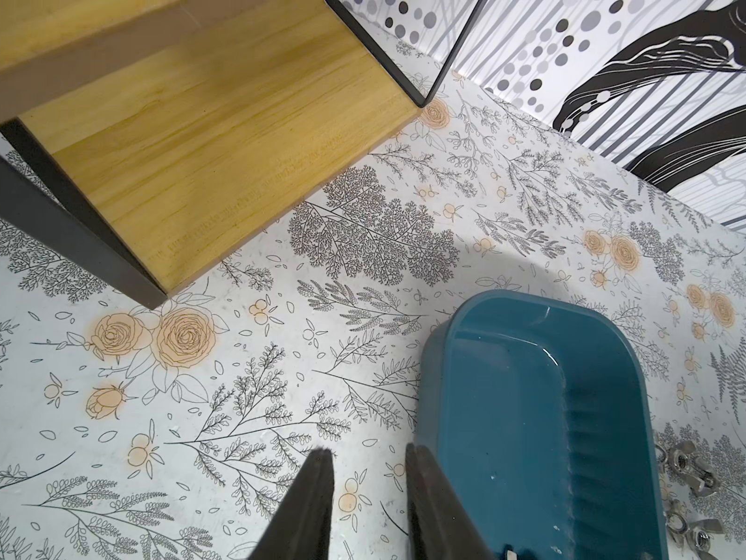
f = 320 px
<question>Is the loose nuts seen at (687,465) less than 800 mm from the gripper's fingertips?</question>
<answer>yes</answer>
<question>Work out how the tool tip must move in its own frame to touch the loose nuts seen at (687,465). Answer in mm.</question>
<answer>right: 305, down: 191, forward: 129</answer>
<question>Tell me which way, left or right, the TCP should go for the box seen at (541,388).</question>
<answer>right</answer>
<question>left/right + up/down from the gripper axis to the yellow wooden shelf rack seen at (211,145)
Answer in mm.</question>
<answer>left: 119, up: 66</answer>
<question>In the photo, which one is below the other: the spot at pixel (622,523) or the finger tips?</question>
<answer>the spot at pixel (622,523)</answer>
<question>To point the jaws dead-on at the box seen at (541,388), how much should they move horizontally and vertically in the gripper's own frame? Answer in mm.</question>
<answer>right: 155, down: 113</answer>
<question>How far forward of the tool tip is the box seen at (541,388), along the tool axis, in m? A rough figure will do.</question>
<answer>0.14</answer>
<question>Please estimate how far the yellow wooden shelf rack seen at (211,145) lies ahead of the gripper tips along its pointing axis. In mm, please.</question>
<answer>202</answer>
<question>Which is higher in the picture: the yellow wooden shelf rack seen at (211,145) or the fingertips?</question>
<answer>the yellow wooden shelf rack seen at (211,145)</answer>
